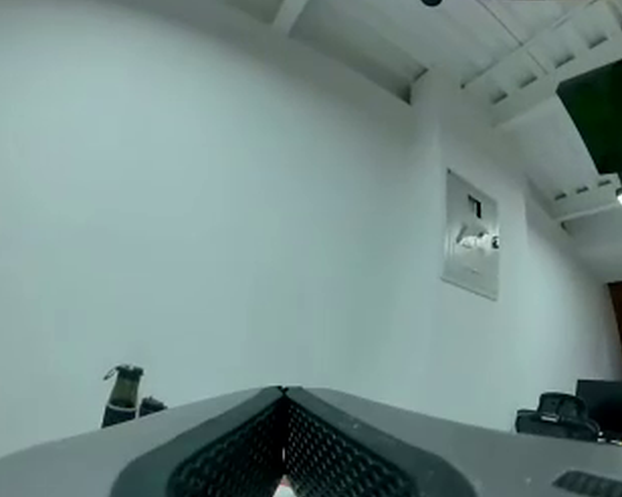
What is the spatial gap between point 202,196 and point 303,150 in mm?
532

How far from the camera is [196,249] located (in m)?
1.082

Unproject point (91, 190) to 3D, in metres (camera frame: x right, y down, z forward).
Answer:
(-0.783, -0.206, 0.925)

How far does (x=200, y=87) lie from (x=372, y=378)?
5.006 feet

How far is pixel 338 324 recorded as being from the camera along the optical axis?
1313 mm

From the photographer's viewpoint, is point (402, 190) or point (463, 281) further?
point (402, 190)

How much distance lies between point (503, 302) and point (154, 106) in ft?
6.528

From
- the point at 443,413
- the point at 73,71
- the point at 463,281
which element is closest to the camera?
the point at 73,71

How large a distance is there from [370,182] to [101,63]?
4.504 ft

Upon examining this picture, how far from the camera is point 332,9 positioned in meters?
1.463

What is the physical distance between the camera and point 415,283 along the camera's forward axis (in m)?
1.389

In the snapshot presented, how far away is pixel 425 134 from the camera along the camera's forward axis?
164.5 cm

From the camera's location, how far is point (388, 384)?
1.298 meters

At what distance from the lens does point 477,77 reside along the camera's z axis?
172.8 centimetres

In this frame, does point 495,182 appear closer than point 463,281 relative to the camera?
No

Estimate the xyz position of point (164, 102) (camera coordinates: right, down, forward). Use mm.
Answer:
(-598, -611, 1100)

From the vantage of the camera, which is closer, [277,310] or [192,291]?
[192,291]

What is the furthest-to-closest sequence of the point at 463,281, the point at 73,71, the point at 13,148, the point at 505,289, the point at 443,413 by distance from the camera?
the point at 505,289
the point at 463,281
the point at 443,413
the point at 73,71
the point at 13,148

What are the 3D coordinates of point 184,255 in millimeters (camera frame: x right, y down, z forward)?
(-461, 28, 1057)

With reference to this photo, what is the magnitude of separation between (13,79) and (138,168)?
0.697 m

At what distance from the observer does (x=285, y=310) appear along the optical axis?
1.208 meters

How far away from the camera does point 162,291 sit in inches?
39.29

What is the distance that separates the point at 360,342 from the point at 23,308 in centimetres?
133.7
